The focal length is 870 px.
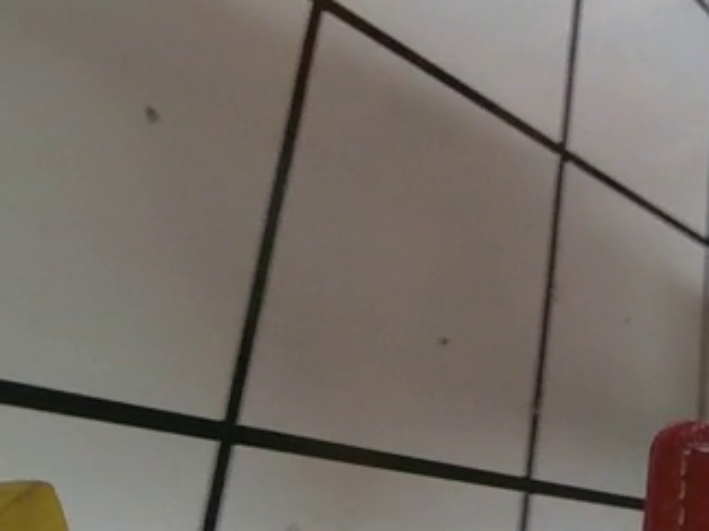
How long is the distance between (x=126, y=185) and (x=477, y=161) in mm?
104

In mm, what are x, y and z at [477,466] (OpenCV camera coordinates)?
(32, 52, 227)

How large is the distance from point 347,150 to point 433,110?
3.3 cm

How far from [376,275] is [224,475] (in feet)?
0.192

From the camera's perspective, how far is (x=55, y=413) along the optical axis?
6.17 inches

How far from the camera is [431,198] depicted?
8.78 inches

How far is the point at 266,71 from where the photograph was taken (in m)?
0.191

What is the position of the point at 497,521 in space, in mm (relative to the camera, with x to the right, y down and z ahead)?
(38, 67, 231)

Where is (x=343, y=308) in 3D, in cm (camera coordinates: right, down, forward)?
(-0.2, 1.0, 20.1)

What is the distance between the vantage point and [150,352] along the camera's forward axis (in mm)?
169

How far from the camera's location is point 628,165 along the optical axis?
29.1 cm

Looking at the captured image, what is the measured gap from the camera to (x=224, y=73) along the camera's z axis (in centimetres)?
18.4

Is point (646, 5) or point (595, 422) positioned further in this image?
point (646, 5)

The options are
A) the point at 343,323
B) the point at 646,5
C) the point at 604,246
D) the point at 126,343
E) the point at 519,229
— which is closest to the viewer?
the point at 126,343

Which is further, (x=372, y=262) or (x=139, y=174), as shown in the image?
(x=372, y=262)

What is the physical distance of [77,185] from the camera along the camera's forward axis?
16.2cm

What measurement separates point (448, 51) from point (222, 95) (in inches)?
2.97

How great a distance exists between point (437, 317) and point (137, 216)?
8.5 centimetres

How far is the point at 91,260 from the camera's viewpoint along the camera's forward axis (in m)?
0.162

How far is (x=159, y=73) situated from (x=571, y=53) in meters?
0.150

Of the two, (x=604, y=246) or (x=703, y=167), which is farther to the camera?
(x=703, y=167)

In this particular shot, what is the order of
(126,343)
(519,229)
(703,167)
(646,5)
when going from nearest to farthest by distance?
(126,343)
(519,229)
(646,5)
(703,167)

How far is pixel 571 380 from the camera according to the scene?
259mm
